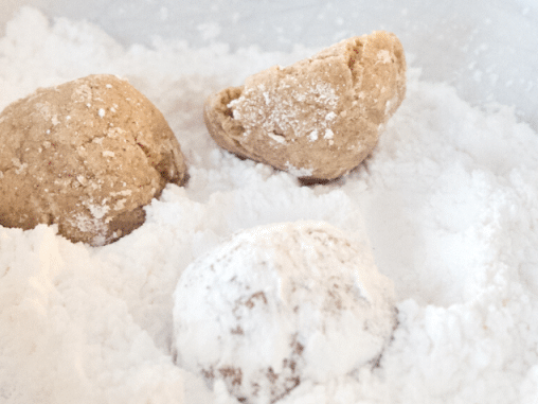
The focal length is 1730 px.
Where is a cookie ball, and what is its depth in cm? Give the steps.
Position in the image: (282, 310)
Opposite edges: (173, 331), (392, 290)
Size in the image = √((392 − 173)² + (331 − 290)²) = 223 px
True size ≈ 3.6 cm
Distance = focal length × true size ÷ size in the image = 1730 × 3.6 ÷ 223 = 27.9 cm
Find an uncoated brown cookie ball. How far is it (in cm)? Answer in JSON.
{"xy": [77, 159], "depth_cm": 31.1}
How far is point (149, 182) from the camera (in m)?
0.316
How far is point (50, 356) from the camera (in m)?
0.285
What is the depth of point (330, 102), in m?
0.316
